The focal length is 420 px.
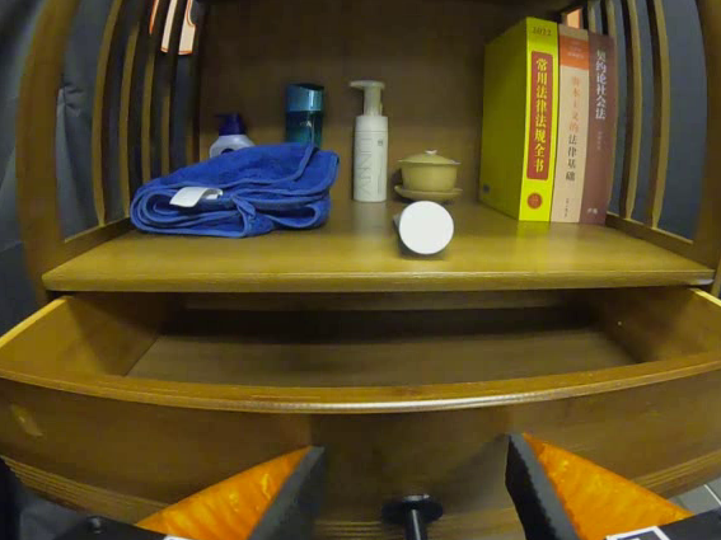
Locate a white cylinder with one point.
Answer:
(425, 228)

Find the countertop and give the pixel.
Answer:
[605,257]

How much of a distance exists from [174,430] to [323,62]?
53.7cm

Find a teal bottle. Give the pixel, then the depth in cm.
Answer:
[304,114], 48.9 cm

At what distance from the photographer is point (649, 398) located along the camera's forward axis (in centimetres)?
13.5

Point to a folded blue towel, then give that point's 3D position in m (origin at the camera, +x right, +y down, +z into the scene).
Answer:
(237, 191), at (-0.106, -0.077, 0.339)

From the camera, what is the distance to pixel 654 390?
134 mm

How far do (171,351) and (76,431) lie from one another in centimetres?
24.4

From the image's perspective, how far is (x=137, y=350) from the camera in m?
0.358

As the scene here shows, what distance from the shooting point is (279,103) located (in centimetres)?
52.5

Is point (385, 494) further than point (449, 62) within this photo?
No

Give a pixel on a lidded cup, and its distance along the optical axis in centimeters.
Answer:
(429, 174), 48.9 centimeters

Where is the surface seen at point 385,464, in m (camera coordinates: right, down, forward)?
(0.008, 0.083, 0.140)

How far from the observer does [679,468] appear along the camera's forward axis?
15.3cm

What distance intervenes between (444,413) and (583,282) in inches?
6.54

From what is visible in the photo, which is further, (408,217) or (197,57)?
(197,57)

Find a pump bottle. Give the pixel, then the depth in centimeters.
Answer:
(370,142), 50.7 centimeters

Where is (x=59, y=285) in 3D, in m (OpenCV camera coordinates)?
(-0.223, 0.010, 0.247)

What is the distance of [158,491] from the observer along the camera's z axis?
15.2cm

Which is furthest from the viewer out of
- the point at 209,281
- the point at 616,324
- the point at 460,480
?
the point at 616,324

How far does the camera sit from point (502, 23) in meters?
0.474

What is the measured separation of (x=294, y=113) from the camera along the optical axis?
1.608ft

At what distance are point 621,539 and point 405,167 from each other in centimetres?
49.9
